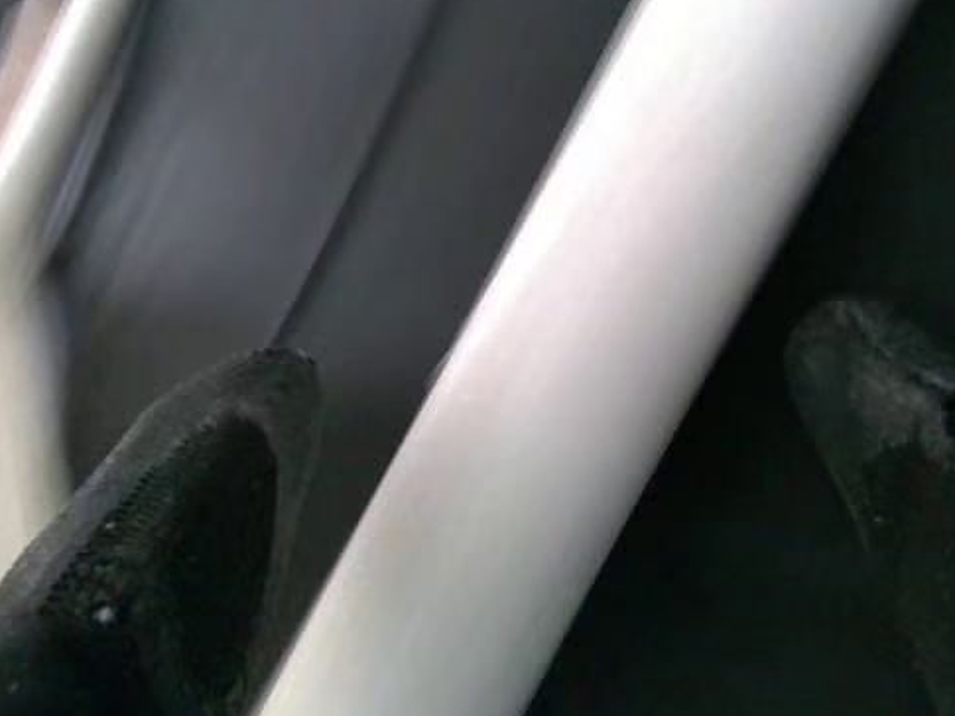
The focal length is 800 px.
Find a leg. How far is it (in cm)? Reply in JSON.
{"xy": [658, 250], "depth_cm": 10.0}
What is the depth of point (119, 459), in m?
0.072
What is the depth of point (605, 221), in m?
0.102
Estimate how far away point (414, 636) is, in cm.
10.1
